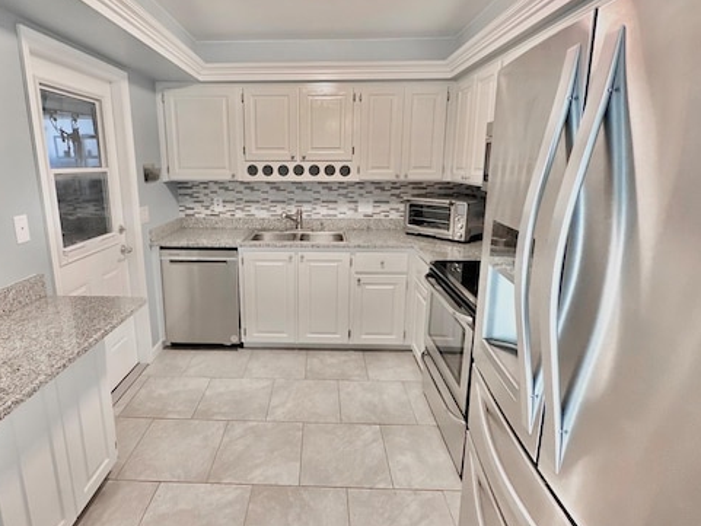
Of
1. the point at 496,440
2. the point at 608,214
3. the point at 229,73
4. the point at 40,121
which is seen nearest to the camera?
the point at 608,214

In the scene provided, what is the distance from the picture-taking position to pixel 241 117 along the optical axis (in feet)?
9.68

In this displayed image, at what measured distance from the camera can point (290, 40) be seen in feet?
9.59

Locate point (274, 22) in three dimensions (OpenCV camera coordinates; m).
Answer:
(-0.56, -1.73, 2.55)

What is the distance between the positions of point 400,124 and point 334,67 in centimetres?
69

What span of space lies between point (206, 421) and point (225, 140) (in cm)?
211

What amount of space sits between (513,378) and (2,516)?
1.61 meters

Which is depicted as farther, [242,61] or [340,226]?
[340,226]

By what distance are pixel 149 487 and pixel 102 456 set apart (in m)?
0.27

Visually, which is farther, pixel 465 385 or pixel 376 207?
pixel 376 207

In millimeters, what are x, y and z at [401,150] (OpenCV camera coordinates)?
(394, -942, 3146)

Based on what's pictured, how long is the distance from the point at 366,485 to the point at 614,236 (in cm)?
175

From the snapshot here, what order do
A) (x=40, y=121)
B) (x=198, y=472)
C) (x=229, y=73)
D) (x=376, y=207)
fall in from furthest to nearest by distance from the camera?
(x=376, y=207) > (x=229, y=73) > (x=198, y=472) > (x=40, y=121)

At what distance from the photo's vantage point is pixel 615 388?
685mm

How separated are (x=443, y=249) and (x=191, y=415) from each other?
6.72 ft

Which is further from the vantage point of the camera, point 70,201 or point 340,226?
point 340,226

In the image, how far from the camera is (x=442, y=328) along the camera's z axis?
7.63 ft

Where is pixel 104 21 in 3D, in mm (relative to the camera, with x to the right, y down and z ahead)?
(-1158, -1135, 1570)

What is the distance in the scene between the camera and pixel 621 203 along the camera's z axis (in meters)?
0.65

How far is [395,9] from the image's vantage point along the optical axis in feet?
7.95

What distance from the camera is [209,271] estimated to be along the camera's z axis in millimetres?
2961

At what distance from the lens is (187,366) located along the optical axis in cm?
286

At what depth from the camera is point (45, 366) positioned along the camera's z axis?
1.11m
